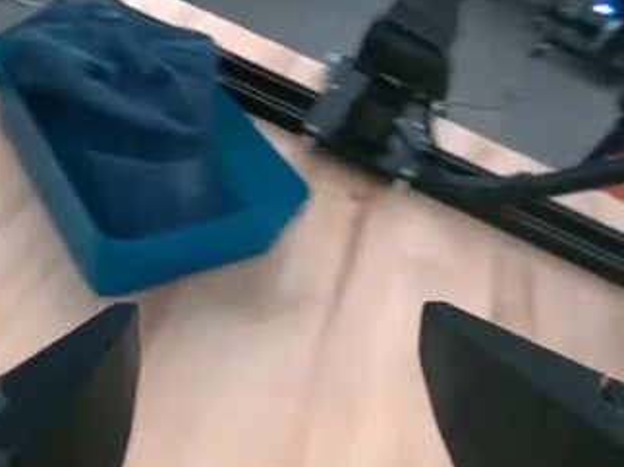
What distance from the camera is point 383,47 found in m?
0.611

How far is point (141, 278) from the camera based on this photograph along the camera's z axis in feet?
1.448

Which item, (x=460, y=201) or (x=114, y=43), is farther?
(x=460, y=201)

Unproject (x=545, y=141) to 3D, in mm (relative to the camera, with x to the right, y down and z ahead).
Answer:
(1075, -430, 3082)

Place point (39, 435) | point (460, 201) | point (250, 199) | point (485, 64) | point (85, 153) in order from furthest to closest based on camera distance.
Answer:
point (485, 64) > point (460, 201) > point (250, 199) > point (85, 153) > point (39, 435)

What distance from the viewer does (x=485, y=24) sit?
4.000 m

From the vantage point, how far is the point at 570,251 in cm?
70.4

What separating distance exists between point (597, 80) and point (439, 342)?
4306mm

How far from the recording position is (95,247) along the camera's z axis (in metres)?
0.399

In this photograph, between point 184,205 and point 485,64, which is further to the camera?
point 485,64

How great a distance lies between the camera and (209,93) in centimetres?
51.1

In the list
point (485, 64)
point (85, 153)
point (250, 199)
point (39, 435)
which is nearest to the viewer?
point (39, 435)

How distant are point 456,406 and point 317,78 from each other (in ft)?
2.386

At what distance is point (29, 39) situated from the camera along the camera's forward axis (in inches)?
17.36

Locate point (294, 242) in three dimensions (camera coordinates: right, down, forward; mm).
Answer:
(-17, 8, 560)

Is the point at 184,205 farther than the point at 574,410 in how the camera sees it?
Yes

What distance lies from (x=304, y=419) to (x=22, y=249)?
0.781ft

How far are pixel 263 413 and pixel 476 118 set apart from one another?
2.764 metres

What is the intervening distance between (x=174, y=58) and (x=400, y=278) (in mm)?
277

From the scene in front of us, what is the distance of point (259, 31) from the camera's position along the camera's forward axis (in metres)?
2.818

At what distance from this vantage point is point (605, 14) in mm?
4077

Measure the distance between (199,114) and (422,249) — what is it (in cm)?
25.8

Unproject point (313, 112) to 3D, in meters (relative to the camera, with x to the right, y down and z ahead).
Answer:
(0.000, -0.132, 0.690)
